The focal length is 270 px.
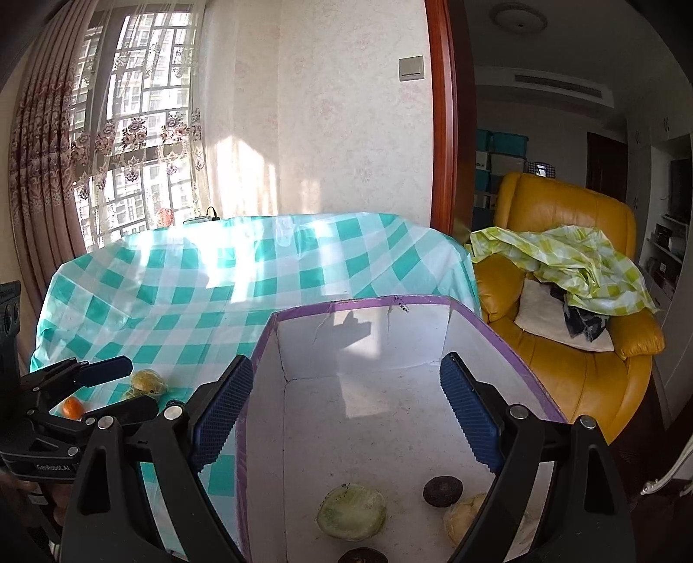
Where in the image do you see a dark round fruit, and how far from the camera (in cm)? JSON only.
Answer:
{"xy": [442, 490], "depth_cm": 18.8}

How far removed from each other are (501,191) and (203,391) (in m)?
1.547

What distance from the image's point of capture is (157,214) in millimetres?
1274

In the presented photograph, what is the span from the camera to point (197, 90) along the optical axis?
0.997 metres

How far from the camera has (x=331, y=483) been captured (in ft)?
0.734

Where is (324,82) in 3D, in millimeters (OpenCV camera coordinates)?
(-97, -821, 834)

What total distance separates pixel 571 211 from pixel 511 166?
2.886m

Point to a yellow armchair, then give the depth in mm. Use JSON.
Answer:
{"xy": [552, 367], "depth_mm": 630}

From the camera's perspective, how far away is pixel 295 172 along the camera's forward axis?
43.94 inches

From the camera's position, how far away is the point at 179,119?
995mm

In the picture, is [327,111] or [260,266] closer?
[260,266]

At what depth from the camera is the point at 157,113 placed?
902 millimetres

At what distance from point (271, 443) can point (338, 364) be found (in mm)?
158

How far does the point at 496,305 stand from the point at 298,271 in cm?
65.4

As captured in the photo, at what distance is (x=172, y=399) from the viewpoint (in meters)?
0.310

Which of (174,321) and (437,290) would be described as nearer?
(437,290)

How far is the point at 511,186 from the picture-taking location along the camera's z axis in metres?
1.168

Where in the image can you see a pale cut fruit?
(466,517)

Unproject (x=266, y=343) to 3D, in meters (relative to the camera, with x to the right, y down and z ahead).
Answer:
(-0.090, 0.062, 0.279)

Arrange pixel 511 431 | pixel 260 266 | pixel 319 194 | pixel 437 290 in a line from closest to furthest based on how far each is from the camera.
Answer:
pixel 511 431, pixel 437 290, pixel 260 266, pixel 319 194

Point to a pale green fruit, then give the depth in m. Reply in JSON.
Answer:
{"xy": [351, 512], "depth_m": 0.168}
